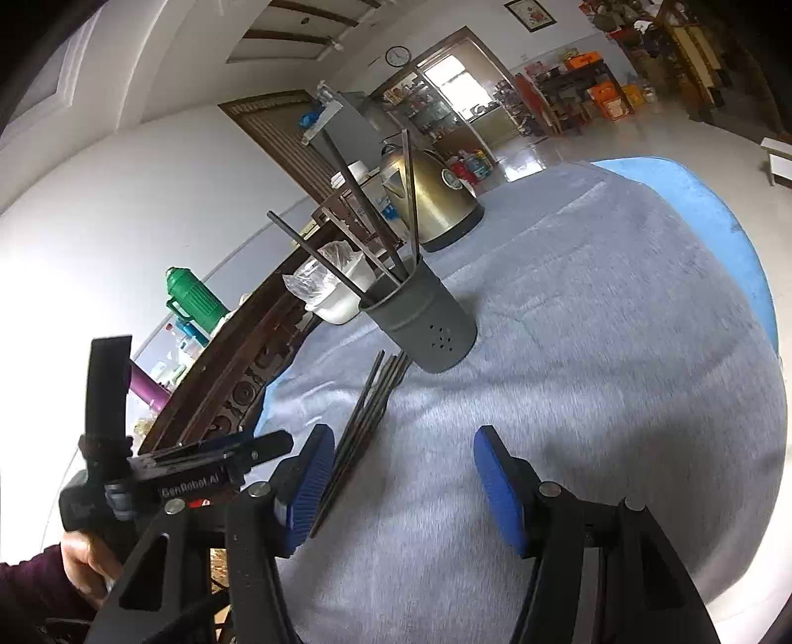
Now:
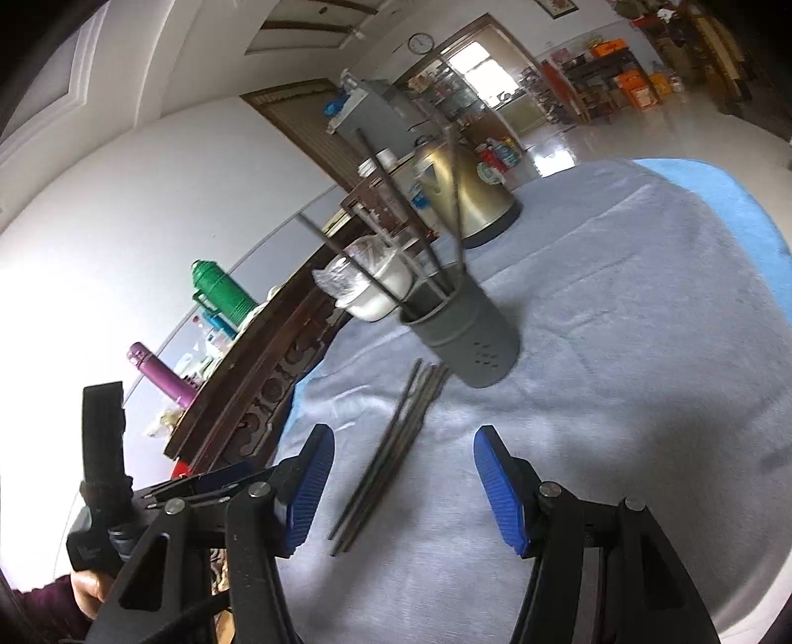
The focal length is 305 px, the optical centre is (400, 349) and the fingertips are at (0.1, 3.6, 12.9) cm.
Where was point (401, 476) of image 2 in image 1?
[365, 459]
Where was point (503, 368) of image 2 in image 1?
[459, 352]
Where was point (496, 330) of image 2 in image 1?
[450, 313]
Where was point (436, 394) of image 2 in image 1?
[397, 381]
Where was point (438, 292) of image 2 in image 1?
[395, 279]
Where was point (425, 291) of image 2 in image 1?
[384, 280]
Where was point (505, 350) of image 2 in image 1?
[460, 333]
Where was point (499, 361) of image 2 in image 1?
[455, 344]
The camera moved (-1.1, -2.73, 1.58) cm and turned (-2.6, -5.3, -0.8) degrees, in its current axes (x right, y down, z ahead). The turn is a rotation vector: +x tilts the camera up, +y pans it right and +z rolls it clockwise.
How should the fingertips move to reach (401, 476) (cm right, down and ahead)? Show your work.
Same point in image 1: (365, 459)
Lens distortion: too large to triangulate
Depth by eye ≈ 28.3 cm
Right of the camera ≈ 0.1 cm
Down from the camera ≈ 12.5 cm
Offset = (right, down, depth) - fingertips = (0.1, 12.5, 28.3) - (0.1, 3.6, 12.9) = (0.0, 8.9, 15.4) cm
Would closing now pinch that exact spot? no
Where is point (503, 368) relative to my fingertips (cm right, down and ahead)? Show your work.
Same point in image 1: (459, 352)
Lens distortion: small
Corrected for the turn = (459, 352) rotated by (2.6, 5.3, 0.8) degrees = (489, 339)
Disparity in y = 339 - 368 = -29 px
Pixels from centre = 339 - 349 = -10 px
Depth = (focal length · move down - pixels from centre · move ahead) / disparity = (305 · (-2.73) - (-10) · 1.58) / (-29) = (-832.65 - (-15.8)) / (-29) = -816.85 / (-29) = 28.2 cm
Right of the camera ≈ 9.9 cm
Down from the camera ≈ 1.8 cm
Offset = (right, down, depth) - fingertips = (9.9, 1.8, 28.2) - (0.1, 3.6, 12.9) = (9.8, -1.8, 15.3) cm
Would closing now pinch that exact spot? no
